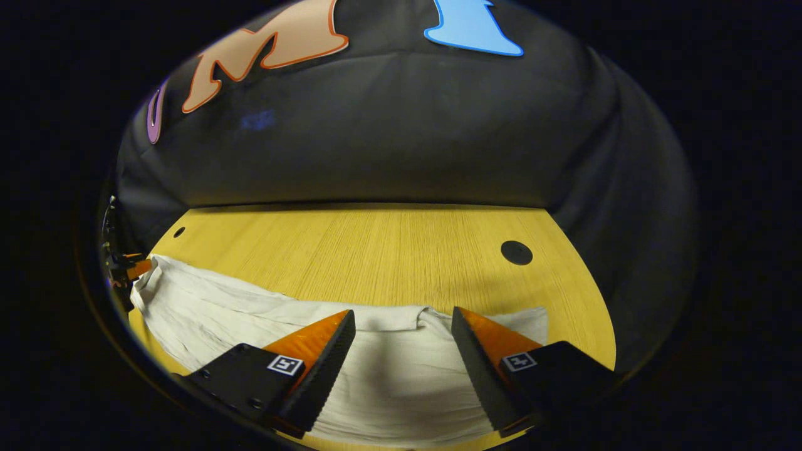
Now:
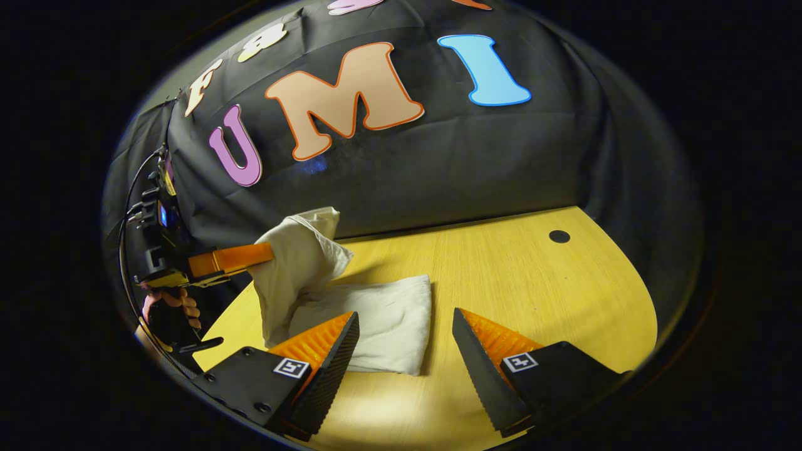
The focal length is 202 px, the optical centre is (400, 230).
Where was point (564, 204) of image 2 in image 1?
[530, 204]
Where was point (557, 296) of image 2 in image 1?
hidden
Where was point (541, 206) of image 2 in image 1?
[496, 201]
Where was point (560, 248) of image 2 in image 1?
[514, 274]
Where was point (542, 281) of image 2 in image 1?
hidden
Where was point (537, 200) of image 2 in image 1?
[493, 192]
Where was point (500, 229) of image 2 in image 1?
[426, 224]
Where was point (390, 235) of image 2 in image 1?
[280, 211]
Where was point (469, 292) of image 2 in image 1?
hidden
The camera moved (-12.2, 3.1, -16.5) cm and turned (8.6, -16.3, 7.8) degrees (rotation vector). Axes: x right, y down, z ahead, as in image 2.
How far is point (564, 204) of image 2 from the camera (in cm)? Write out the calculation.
Same point in image 1: (530, 204)
Lens distortion: too large to triangulate
Depth ~ 46.0 cm
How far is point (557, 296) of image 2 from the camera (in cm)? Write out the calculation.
Same point in image 1: hidden, so can't triangulate
Depth ~ 25.6 cm
